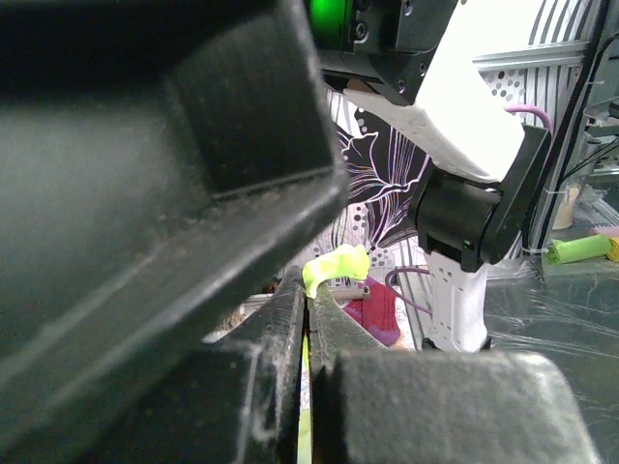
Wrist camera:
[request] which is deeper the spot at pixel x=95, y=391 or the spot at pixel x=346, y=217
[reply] the spot at pixel x=346, y=217
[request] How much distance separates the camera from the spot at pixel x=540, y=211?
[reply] about 78.2 centimeters
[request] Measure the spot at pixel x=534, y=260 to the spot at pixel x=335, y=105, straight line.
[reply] about 55.4 centimeters
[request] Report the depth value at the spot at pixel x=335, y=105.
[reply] about 67.4 centimeters
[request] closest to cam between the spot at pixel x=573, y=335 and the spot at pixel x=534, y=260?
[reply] the spot at pixel x=573, y=335
